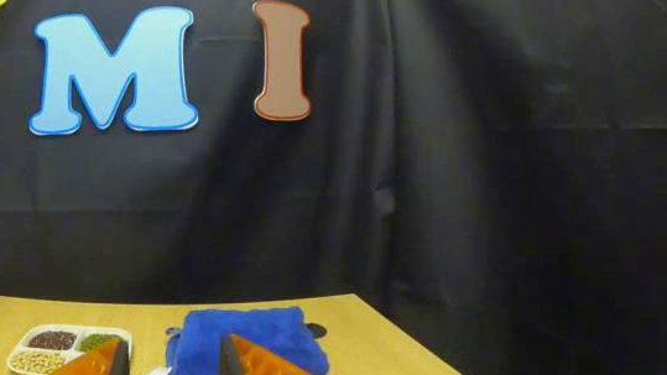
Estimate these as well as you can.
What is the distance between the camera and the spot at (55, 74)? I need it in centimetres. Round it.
It's about 67cm away.
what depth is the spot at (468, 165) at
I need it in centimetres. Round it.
83cm or so.
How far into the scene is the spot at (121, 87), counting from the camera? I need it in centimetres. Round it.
About 74cm from the camera.
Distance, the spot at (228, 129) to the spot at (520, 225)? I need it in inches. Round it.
Roughly 25in in a straight line.
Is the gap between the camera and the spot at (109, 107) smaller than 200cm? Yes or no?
yes
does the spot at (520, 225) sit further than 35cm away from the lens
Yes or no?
yes
